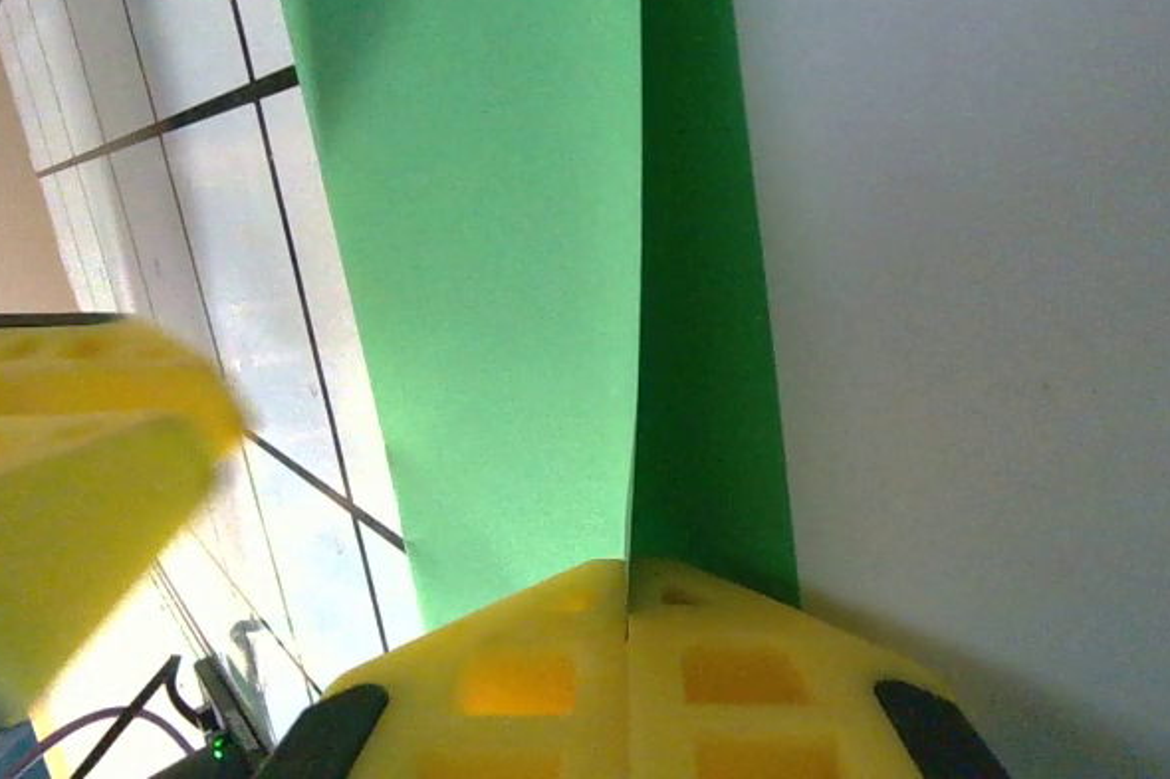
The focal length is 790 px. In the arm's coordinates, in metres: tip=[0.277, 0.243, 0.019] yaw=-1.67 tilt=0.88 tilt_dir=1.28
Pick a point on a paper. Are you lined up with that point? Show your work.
Paper: pixel (488, 224)
Going straight down, the gripper lands at: (672, 572)
Offset right in the image ≈ -0.032 m
Offset up in the image ≈ 0.040 m
Image right, in the arm's axes = (cos(yaw), sin(yaw)) = (cos(-1.67), sin(-1.67)) = (-0.099, -0.995)
Image up, in the arm's axes = (-sin(yaw), cos(yaw)) = (0.995, -0.099)
Move = offset right × image right + offset up × image up = -0.032 × (-0.099, -0.995) + 0.040 × (0.995, -0.099) = (0.043, 0.028) m
New position = tip + move = (0.277, 0.243) + (0.043, 0.028) = (0.320, 0.271) m
Length of the move = √(0.043² + 0.028²) = 0.051 m
Lined up (within 0.02 m)? 0.051 ≥ 0.02, so no
